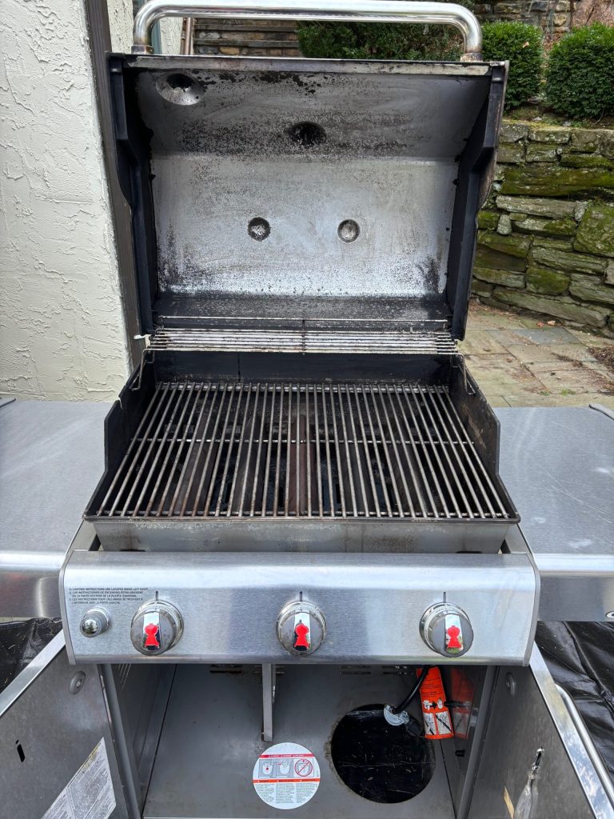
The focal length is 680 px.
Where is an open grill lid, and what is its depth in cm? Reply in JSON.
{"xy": [303, 190], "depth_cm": 127.6}
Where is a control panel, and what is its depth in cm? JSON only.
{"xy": [297, 609], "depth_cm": 89.7}
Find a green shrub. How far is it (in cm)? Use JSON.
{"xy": [517, 56], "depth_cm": 385.7}
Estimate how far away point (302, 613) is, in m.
0.894
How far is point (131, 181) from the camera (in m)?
1.197
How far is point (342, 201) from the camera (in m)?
1.286
